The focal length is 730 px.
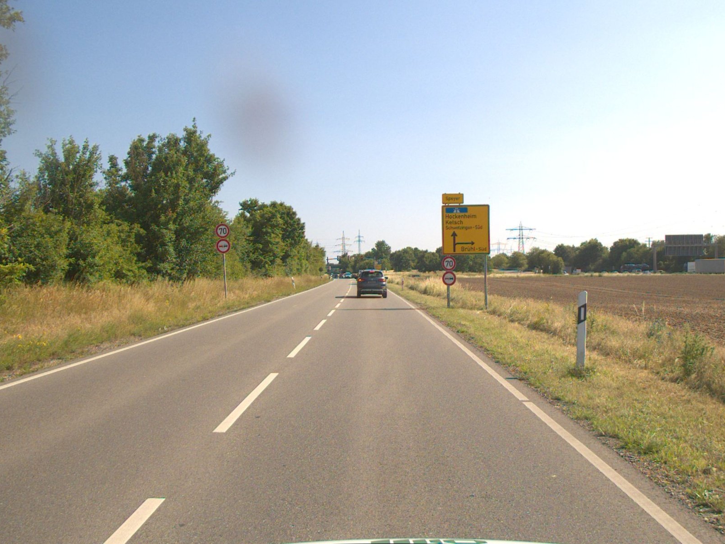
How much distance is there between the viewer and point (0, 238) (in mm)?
19693

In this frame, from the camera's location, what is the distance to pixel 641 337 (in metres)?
14.8

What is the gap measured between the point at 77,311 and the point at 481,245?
1770 centimetres

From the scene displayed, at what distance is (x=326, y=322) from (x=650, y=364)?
11.4 metres

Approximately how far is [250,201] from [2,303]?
165 feet

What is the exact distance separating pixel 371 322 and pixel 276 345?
23.0 ft

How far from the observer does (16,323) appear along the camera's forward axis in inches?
656

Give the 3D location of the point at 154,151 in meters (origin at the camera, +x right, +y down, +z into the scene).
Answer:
(-10.37, -5.72, 36.85)

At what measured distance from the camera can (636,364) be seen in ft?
40.3

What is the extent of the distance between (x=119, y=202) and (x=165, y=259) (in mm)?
3763

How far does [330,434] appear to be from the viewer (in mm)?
6843

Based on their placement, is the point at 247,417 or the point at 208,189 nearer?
the point at 247,417

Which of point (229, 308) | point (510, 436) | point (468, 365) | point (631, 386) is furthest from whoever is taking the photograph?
point (229, 308)

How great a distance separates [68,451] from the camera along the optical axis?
6.31 m

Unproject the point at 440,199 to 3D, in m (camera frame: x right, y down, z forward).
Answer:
(3.59, -3.18, 33.47)

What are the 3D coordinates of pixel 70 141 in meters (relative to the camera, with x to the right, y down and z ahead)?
(-9.80, -4.18, 24.95)

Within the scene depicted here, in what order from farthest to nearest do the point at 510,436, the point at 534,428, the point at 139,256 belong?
the point at 139,256 > the point at 534,428 > the point at 510,436

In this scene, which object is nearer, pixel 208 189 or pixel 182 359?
pixel 182 359

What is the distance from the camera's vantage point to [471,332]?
18099 millimetres

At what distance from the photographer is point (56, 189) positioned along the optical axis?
24.4m

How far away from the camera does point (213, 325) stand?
68.0 feet

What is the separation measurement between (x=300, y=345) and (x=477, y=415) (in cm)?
766

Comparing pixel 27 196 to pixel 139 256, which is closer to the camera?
pixel 27 196
